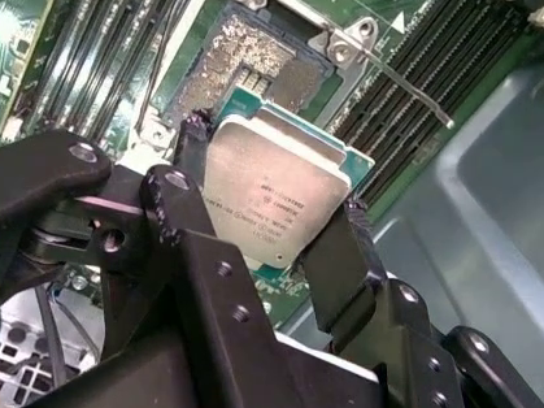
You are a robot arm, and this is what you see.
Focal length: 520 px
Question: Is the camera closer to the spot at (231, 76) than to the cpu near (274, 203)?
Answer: Nope.

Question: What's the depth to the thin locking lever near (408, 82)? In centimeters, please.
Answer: 22.2 cm.

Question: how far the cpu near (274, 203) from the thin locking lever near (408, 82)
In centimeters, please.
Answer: 10.5 cm.

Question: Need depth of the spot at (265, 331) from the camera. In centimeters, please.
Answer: 7.8 cm.

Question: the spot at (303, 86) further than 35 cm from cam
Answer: Nope.

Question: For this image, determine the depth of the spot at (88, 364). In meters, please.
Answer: 0.314 m.

